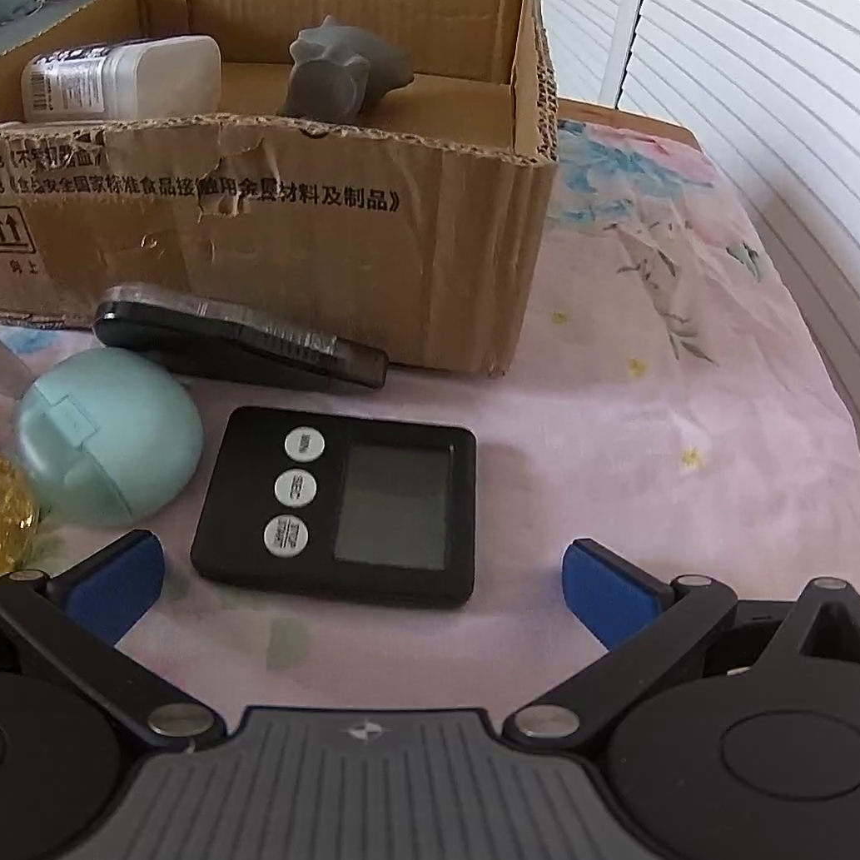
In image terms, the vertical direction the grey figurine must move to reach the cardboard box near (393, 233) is down.
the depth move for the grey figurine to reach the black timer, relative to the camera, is closer
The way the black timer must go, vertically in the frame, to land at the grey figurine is up.
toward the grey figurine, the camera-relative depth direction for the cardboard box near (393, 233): farther
